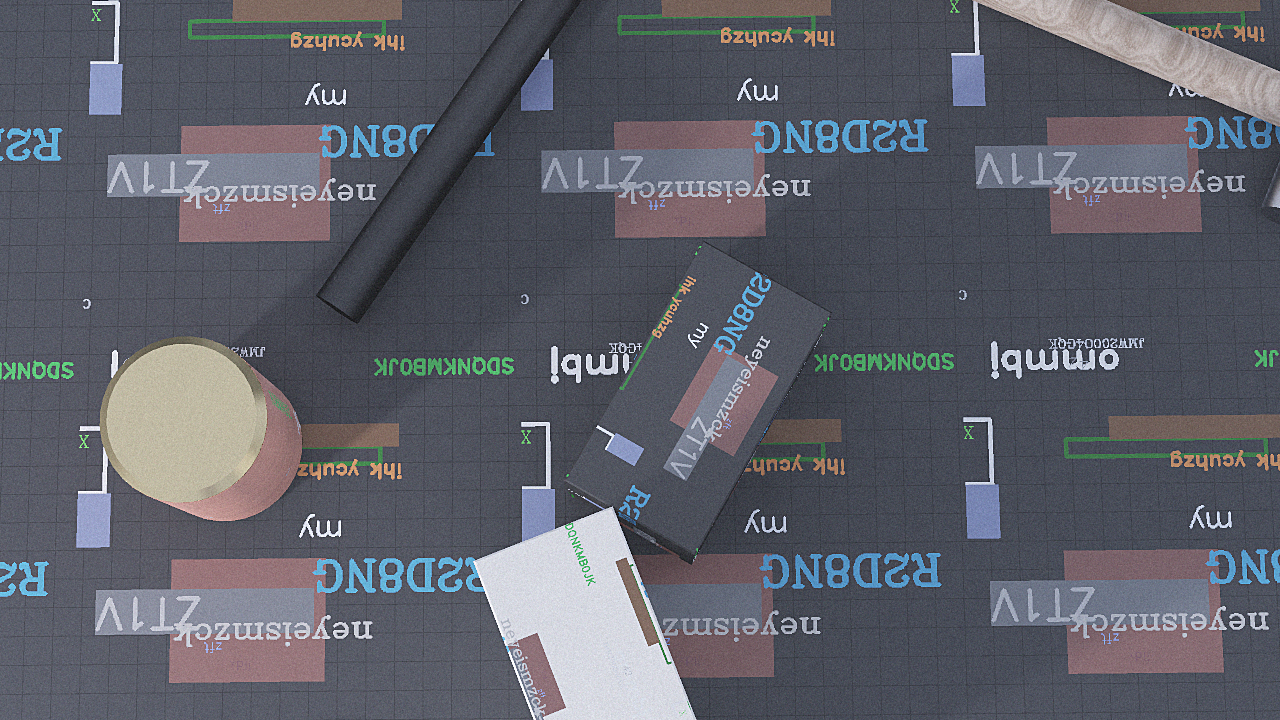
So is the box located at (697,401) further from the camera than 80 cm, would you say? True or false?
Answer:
true
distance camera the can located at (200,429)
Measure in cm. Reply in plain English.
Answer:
It's roughly 96.6 cm from the lens.
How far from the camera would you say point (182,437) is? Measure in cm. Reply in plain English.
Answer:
I'd estimate 96.5 cm.
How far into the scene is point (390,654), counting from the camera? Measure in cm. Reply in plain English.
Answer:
Depth: 106.0 cm.
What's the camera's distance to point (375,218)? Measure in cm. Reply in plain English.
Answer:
That's 106.9 cm.
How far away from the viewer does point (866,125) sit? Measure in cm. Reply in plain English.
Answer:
It's 110.0 cm away.
